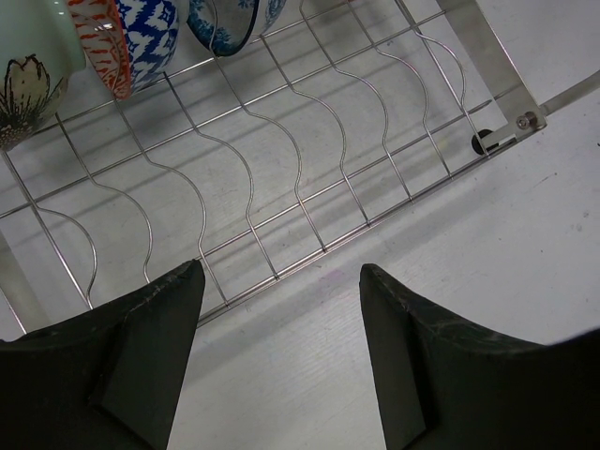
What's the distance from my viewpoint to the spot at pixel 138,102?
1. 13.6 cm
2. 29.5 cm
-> 2
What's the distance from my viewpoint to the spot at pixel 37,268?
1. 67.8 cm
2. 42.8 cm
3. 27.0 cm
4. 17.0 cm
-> 3
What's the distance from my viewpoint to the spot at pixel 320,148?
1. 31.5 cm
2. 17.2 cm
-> 1
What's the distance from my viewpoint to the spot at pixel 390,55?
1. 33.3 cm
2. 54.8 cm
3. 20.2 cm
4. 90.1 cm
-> 1
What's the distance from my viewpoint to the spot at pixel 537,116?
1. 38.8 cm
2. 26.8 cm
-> 2
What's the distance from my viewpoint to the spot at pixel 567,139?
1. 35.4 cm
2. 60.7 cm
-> 1
